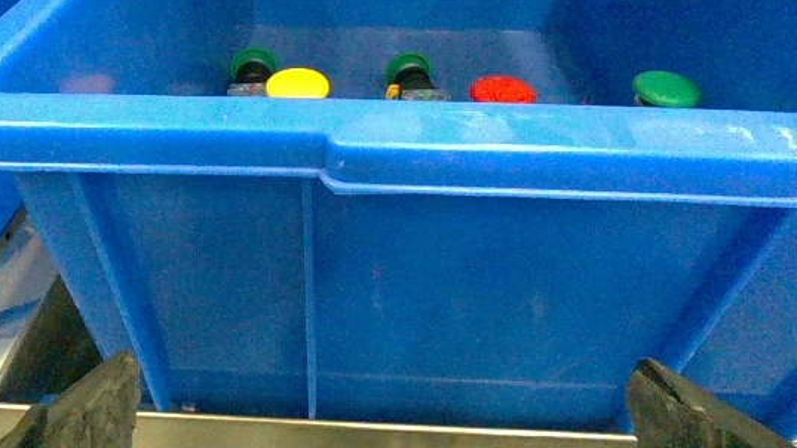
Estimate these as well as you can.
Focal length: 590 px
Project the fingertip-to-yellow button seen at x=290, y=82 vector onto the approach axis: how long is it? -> 13.8 inches
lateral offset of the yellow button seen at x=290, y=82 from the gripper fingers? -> 1.2 inches to the left
